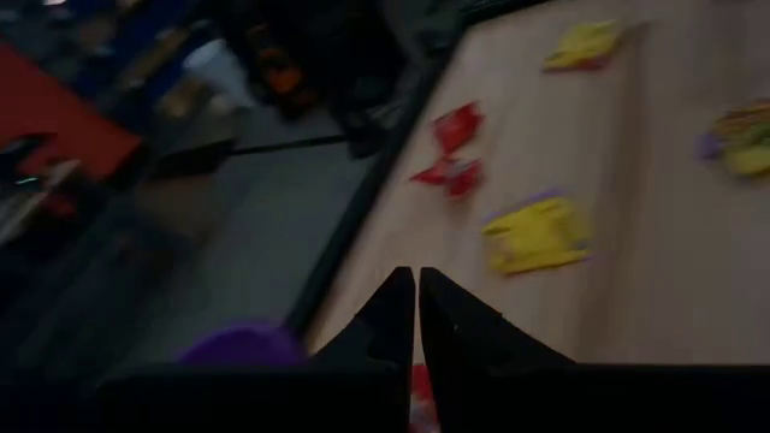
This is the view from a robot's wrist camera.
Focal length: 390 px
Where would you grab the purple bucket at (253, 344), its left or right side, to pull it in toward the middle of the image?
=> right
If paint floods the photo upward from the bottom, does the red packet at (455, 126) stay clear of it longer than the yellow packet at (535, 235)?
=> yes
